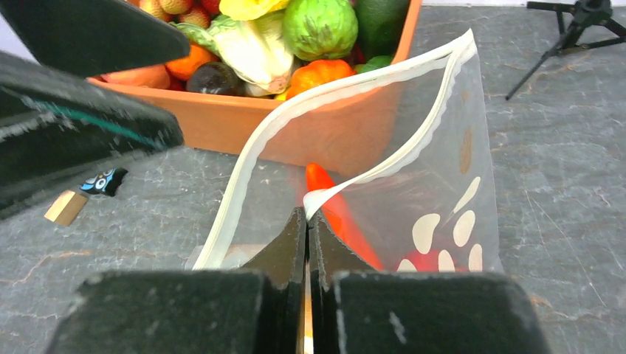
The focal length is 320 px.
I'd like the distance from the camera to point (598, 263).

Somewhere near 314 millimeters.

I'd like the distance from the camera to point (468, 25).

Somewhere near 491 millimeters.

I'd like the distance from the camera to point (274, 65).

Somewhere near 333 millimeters.

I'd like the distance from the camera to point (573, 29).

Somewhere near 388 millimeters.

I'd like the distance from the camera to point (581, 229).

Somewhere near 330 millimeters.

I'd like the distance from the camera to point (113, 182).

Somewhere near 491 millimeters.

